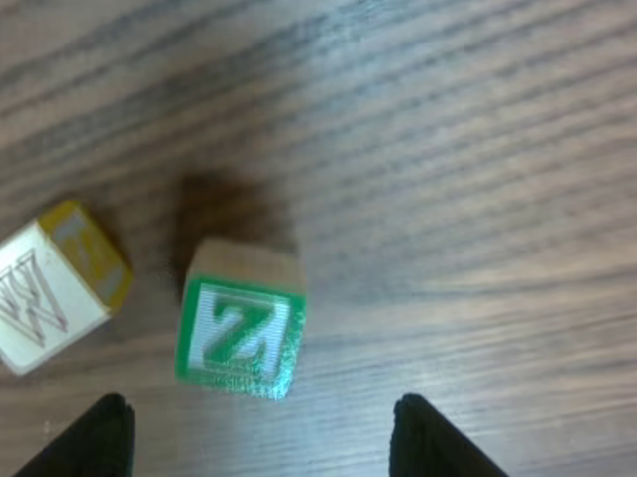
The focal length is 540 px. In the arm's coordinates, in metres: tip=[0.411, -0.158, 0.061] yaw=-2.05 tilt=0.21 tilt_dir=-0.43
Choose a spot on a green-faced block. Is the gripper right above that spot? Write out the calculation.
Green-faced block: pixel (244, 285)
Where the gripper would land: (253, 333)
Offset right in the image ≈ -0.002 m
Offset up in the image ≈ 0.012 m
Image right, in the arm's axes = (cos(yaw), sin(yaw)) = (cos(-2.05), sin(-2.05)) = (-0.461, -0.887)
Image up, in the arm's axes = (-sin(yaw), cos(yaw)) = (0.887, -0.461)
Move = offset right × image right + offset up × image up = -0.002 × (-0.461, -0.887) + 0.012 × (0.887, -0.461) = (0.012, -0.004) m
Goal = tip + move = (0.411, -0.158) + (0.012, -0.004) = (0.423, -0.162) m
Distance to move = √(0.012² + (-0.004)²) = 0.013 m
Lined up (within 0.02 m)? 0.013 < 0.02, so yes
